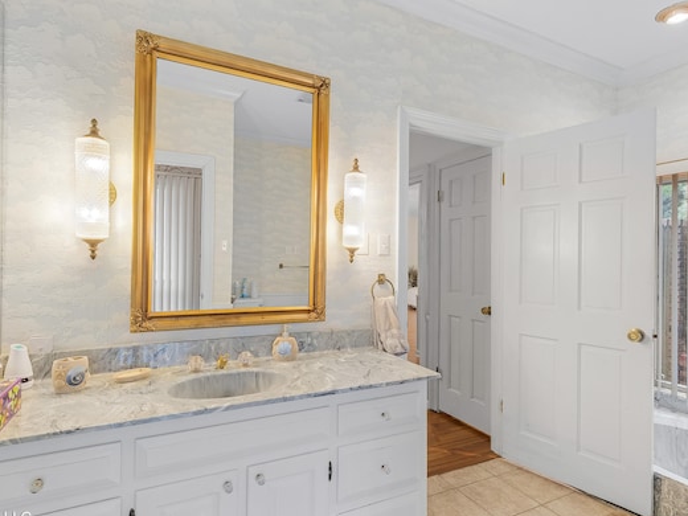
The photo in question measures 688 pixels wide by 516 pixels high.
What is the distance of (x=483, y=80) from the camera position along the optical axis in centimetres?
262

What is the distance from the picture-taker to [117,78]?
1634 millimetres

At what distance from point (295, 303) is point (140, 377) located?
0.74m

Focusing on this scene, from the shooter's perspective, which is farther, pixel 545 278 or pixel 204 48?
pixel 545 278

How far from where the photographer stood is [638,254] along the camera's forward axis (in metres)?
2.16

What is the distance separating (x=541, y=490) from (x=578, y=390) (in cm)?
61

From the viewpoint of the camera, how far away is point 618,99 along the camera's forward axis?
3305 millimetres

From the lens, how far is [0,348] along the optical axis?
4.76 ft

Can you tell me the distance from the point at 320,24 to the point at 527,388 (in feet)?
8.06

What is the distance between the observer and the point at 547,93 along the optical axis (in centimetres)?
290

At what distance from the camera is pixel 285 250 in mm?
1969

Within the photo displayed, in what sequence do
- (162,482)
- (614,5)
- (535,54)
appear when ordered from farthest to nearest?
(535,54) → (614,5) → (162,482)

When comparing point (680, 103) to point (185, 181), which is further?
point (680, 103)

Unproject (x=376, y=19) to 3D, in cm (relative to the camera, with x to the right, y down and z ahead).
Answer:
(18, -131, 223)

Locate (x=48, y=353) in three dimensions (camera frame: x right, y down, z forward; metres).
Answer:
(-1.11, 0.36, 1.50)

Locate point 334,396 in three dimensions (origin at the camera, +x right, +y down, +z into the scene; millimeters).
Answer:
(-38, 517, 1509)

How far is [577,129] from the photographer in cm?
240

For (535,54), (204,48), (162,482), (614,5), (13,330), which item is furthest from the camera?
(535,54)

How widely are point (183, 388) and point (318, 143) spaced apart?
1280mm

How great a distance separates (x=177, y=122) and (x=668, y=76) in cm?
337

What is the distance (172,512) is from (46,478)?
0.36 m

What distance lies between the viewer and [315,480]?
4.79 feet

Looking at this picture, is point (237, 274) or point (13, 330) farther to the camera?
point (237, 274)
